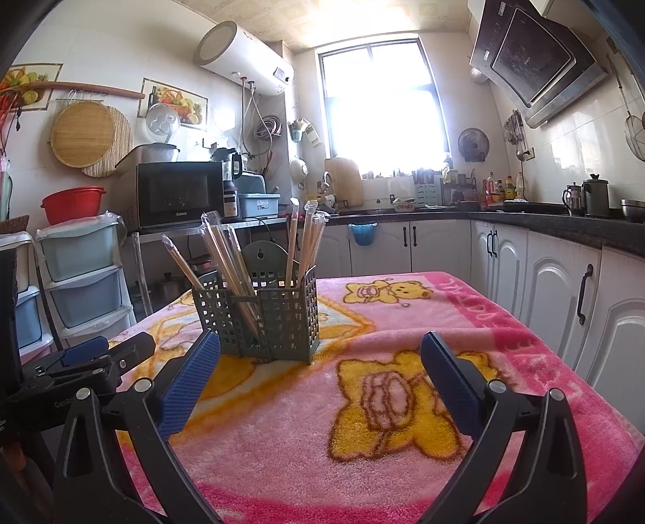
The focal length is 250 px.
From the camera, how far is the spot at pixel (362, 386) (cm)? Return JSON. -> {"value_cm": 25.6}
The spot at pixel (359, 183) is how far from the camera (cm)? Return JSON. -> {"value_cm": 212.1}
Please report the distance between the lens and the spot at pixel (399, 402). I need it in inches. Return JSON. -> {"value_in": 8.6}
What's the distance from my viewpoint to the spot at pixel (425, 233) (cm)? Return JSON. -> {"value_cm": 148.0}
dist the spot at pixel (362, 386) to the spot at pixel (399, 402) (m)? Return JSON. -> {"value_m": 0.051}
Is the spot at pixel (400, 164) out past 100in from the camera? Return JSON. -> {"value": false}
